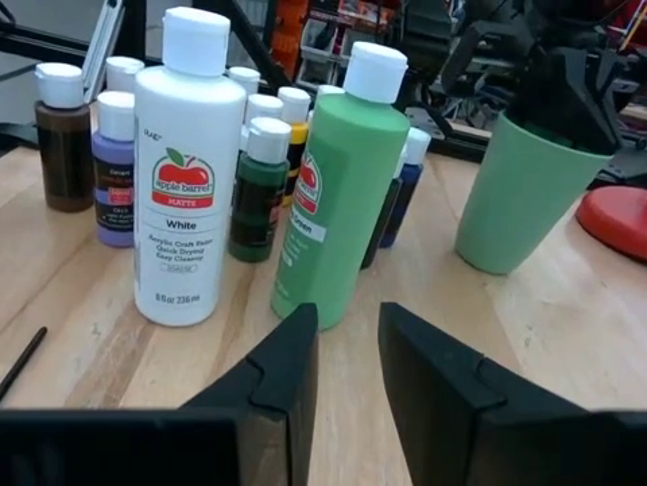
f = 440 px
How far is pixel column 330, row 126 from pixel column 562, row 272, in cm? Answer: Estimated: 31.9cm.
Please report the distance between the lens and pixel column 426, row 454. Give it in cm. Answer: Somewhere near 7.5cm.
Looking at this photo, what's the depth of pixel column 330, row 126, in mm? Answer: Pixel column 330, row 126 sits about 208mm away.
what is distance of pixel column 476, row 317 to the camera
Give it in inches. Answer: Roughly 12.9in.
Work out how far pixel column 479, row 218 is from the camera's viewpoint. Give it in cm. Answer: It's about 36.0cm away.
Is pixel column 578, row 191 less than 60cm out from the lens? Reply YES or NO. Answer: YES
